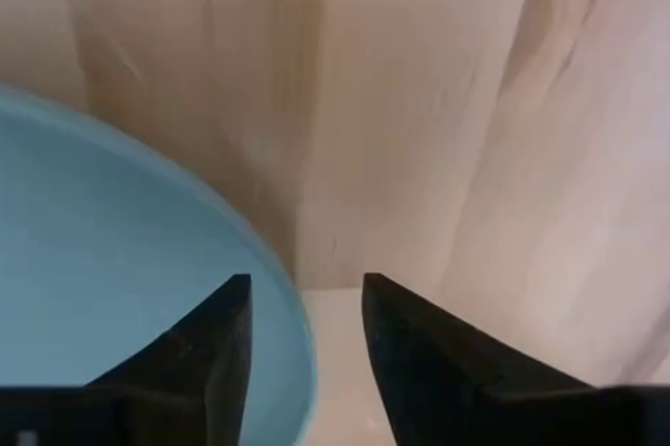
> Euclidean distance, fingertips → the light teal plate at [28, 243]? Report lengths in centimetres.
6.8 cm.
